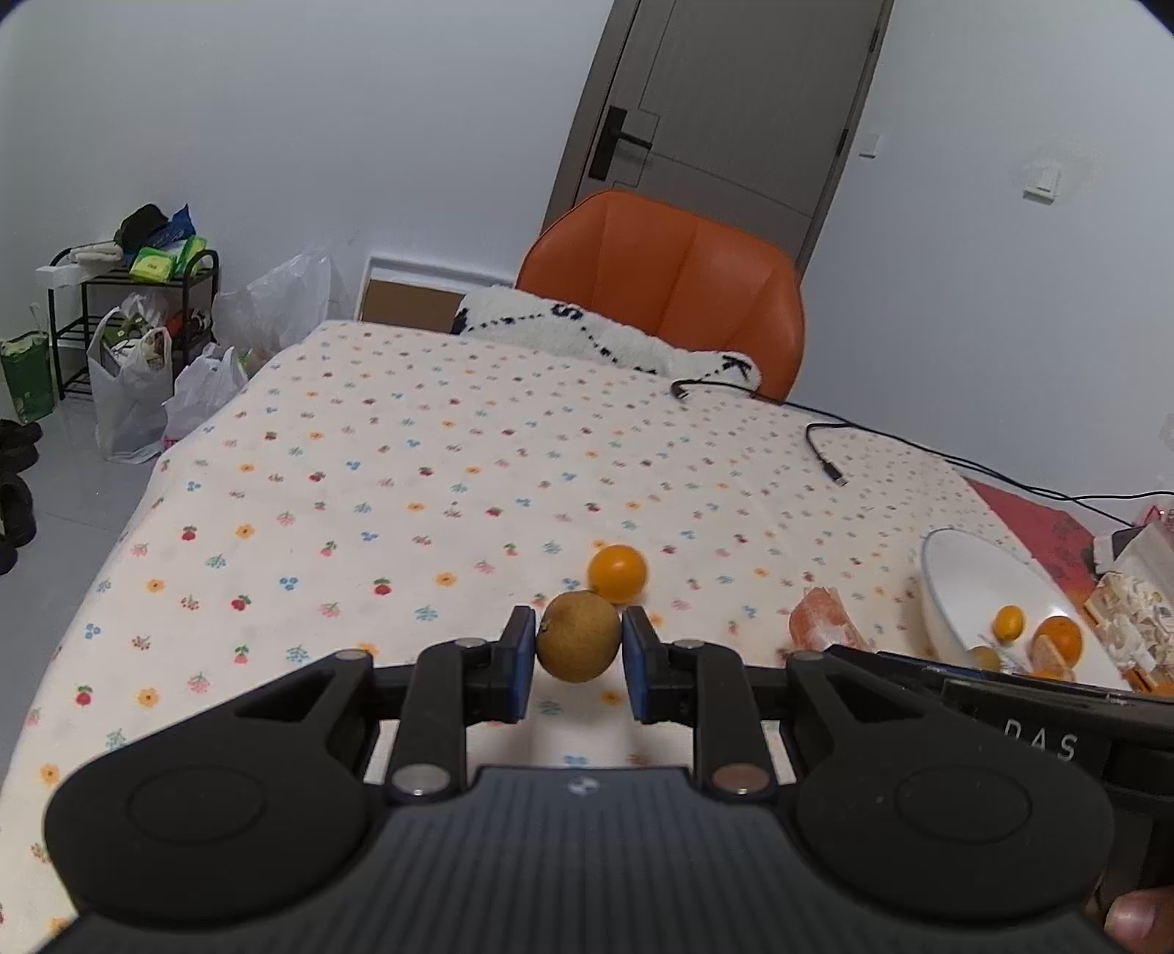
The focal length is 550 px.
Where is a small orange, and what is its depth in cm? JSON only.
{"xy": [618, 573], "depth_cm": 22.3}
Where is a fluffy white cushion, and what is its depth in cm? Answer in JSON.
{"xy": [602, 330], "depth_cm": 80.9}
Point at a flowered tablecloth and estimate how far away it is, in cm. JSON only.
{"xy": [366, 514], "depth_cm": 23.3}
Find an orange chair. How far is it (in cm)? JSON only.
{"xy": [660, 279], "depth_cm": 88.4}
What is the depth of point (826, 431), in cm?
52.9
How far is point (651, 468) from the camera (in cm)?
34.6
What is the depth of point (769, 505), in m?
0.351
